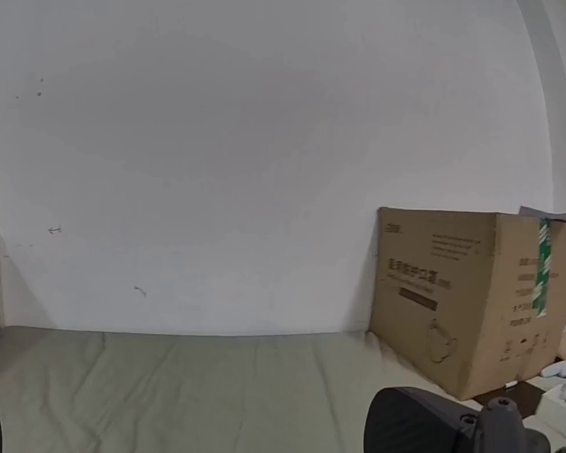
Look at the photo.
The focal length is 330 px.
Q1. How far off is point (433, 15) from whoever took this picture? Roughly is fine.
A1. Around 1417 mm.

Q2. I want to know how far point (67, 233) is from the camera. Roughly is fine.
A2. Around 1007 mm.

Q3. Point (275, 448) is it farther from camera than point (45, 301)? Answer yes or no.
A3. No.

